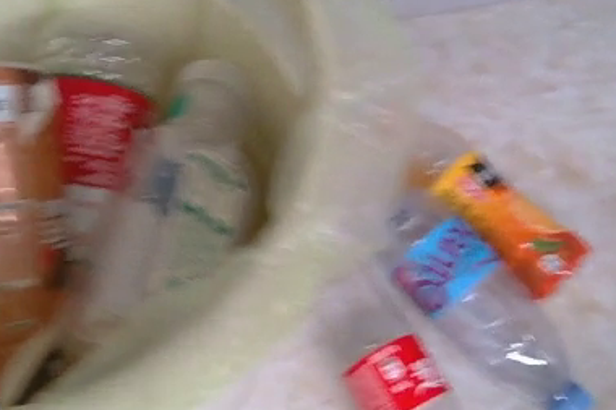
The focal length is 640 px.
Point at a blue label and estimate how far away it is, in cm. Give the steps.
Pixel: (449, 261)
Edge pixels: (410, 298), (478, 235)
Apparent span = √((478 - 410)² + (298 - 235)²) = 93 px
Real span ≈ 6.8 cm
Depth = focal length · real span / apparent span = 640 · 6.8 / 93 = 46.8 cm
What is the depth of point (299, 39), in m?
0.255
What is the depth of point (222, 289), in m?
0.187
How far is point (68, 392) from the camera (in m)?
0.172
